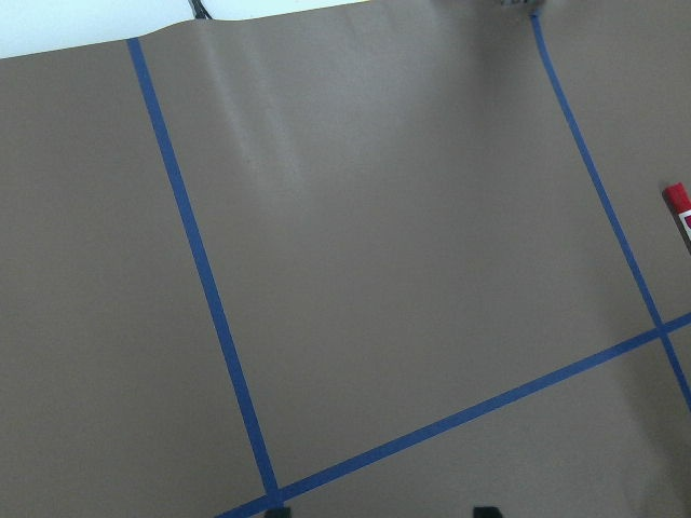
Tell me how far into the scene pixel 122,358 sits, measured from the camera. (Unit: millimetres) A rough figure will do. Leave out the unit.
381
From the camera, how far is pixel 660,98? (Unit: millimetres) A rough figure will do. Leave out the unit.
557
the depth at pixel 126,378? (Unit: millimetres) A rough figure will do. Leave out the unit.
379
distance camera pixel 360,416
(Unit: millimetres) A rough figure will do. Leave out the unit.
413
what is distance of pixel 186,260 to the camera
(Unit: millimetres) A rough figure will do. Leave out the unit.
406
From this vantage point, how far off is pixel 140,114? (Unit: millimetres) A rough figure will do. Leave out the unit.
421
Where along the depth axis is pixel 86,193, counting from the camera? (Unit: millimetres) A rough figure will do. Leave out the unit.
399
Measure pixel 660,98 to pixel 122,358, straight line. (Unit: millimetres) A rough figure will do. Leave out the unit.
607
